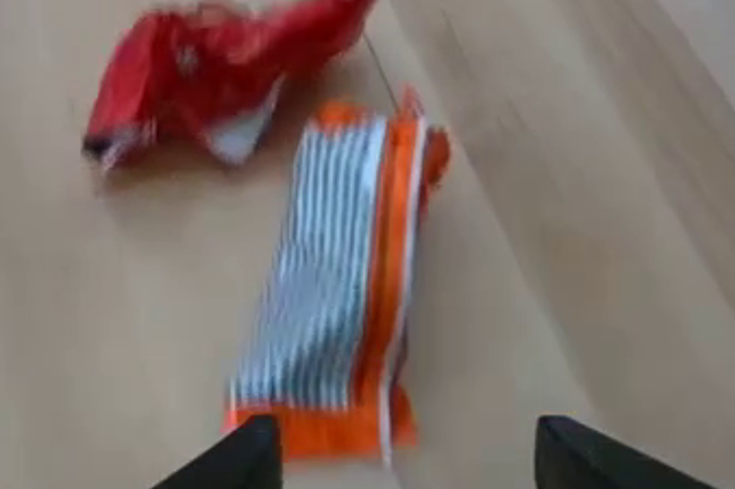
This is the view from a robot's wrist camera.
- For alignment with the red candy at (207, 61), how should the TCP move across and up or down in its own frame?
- Needs 4.2 cm to the left and 5.6 cm up to point at the red candy at (207, 61).
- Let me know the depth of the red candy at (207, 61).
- Depth: 15.8 cm.
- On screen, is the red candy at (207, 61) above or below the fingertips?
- In the image, the red candy at (207, 61) is above the fingertips.
